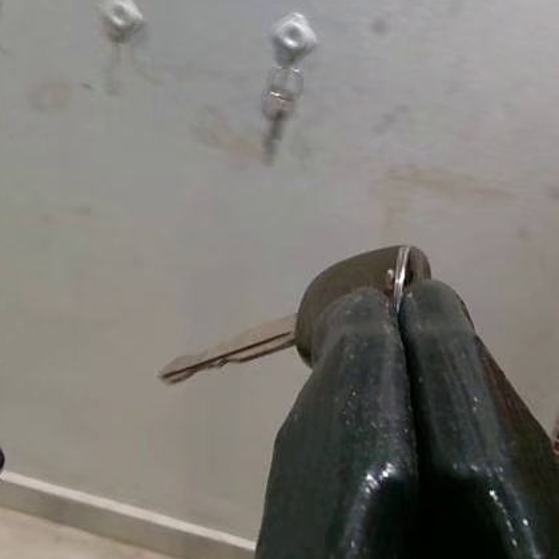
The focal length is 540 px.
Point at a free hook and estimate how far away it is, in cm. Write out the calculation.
Position in the image: (121, 12)
Endpoints: (105, 28), (135, 5)
Size in pixels = √((135 − 105)² + (28 − 5)²) = 38 px
Actual size ≈ 5.3 cm
Depth = focal length × actual size / size in pixels = 540 × 5.3 / 38 = 75.3 cm
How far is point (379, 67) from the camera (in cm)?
65.7
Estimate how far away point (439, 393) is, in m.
0.064
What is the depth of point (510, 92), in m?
0.633
